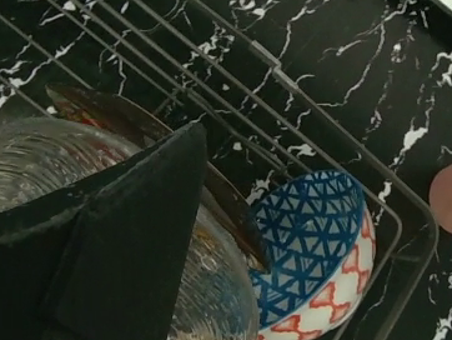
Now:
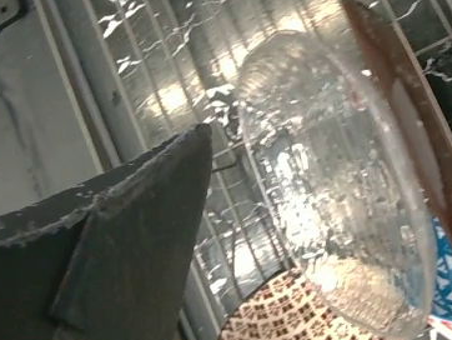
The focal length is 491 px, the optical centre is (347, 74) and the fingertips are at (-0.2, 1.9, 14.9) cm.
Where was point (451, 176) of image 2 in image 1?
[231, 207]
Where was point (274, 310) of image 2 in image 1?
out of view
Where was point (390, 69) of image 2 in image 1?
[132, 128]
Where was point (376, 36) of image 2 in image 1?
[104, 106]
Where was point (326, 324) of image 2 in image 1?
out of view
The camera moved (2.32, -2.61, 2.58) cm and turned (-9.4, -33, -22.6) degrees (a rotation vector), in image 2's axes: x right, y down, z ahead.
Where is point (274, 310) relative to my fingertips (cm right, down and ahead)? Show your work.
In image 1: out of view, so can't triangulate
Estimated depth ≈ 31.6 cm
Right of the camera = (x - centre x) · depth / focal length = (274 - 347) · 31.6 / 491 = -4.7 cm
Down from the camera = (y - centre y) · depth / focal length = (310 - 74) · 31.6 / 491 = 15.2 cm
Offset = (right, down, depth) - fingertips = (-4.7, 15.2, 31.6) - (-0.2, 1.9, 14.9) = (-4.5, 13.3, 16.7) cm
If I closed now, would that point be between the fingertips? no
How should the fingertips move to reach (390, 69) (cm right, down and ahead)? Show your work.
In image 1: (132, 128)
Lens distortion: small
With the camera's turn undone = (132, 128) rotated by (9.4, 33, 22.6) degrees = (433, 19)
Disparity in y = 19 - 69 = -50 px
Pixels from centre = 19 - 74 = -55 px
Depth = (focal length · move down - pixels from centre · move ahead) / disparity = (491 · (-2.61) - (-55) · 2.58) / (-50) = (-1281.51 - (-141.9)) / (-50) = -1139.61 / (-50) = 22.8 cm
Right of the camera = (x - centre x) · depth / focal length = (390 - 347) · 22.8 / 491 = 2.0 cm
Down from the camera = (y - centre y) · depth / focal length = (69 - 74) · 22.8 / 491 = -0.2 cm
Offset = (right, down, depth) - fingertips = (2.0, -0.2, 22.8) - (-0.2, 1.9, 14.9) = (2.2, -2.1, 7.9) cm
If I closed now, would that point be between the fingertips? no
